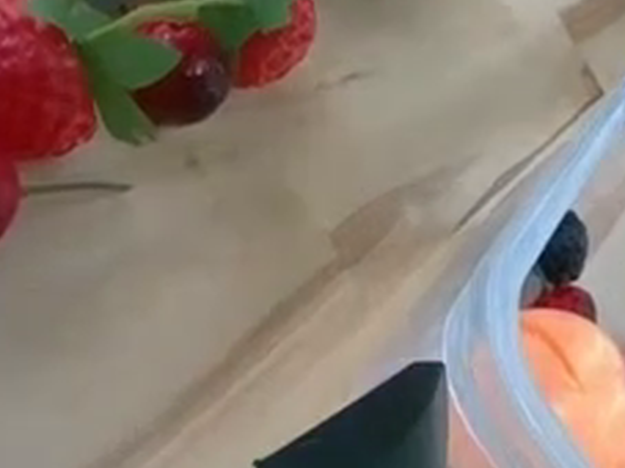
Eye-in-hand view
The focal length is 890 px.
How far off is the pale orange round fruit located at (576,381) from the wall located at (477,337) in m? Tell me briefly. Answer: Just about 0.061 metres.
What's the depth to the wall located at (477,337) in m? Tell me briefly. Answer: 0.157 metres from the camera.
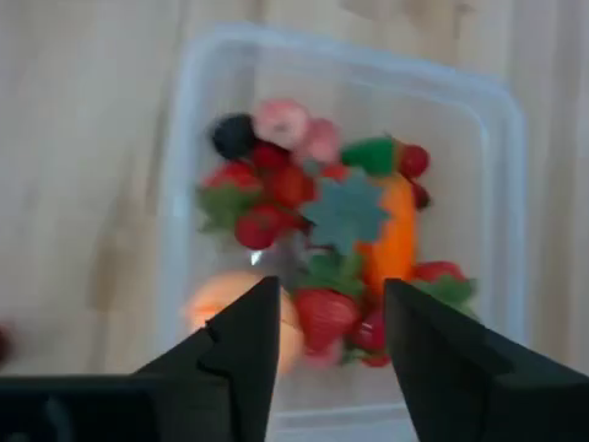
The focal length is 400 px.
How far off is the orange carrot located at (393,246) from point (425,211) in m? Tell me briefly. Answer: Just about 0.069 metres.
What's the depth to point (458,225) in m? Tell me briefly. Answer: 0.279 metres from the camera.
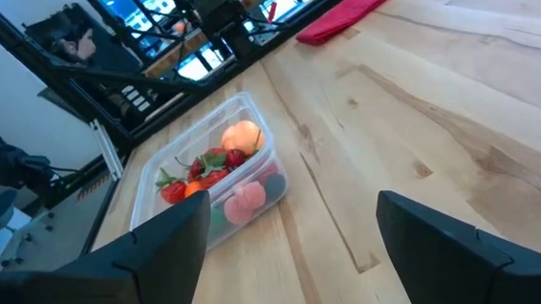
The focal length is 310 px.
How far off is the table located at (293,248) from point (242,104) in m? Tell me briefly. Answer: Just about 0.218 metres.
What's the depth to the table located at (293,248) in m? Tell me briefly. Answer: 0.265 metres from the camera.
